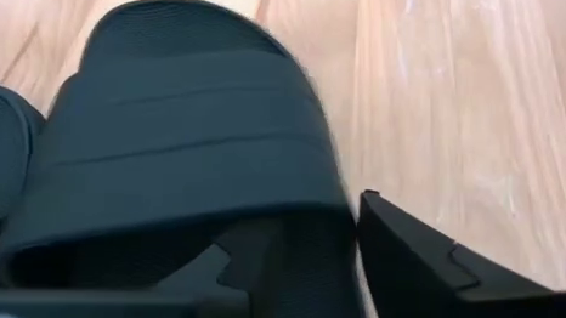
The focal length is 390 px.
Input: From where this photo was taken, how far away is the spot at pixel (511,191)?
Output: 0.155 metres or so.
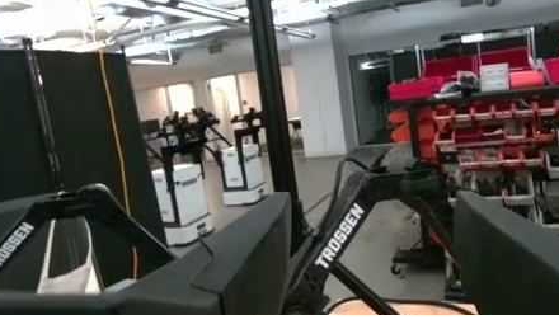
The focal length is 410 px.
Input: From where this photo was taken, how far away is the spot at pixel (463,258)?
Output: 0.093 metres or so.
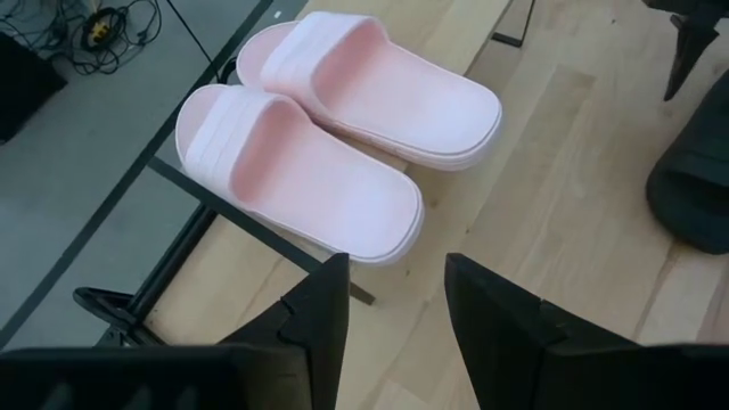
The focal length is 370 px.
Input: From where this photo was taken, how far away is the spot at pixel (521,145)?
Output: 0.453 metres or so.
